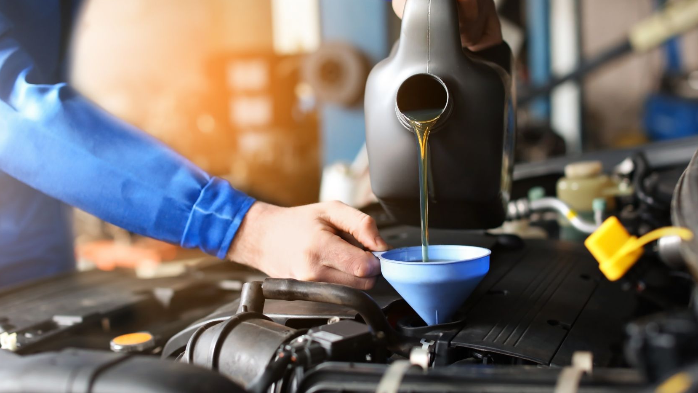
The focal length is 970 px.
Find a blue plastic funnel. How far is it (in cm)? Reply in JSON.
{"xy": [435, 277], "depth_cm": 90.8}
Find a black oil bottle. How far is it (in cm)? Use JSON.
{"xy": [456, 124], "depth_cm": 105.1}
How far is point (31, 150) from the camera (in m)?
1.097
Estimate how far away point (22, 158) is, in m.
1.104
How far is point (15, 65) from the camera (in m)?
1.131
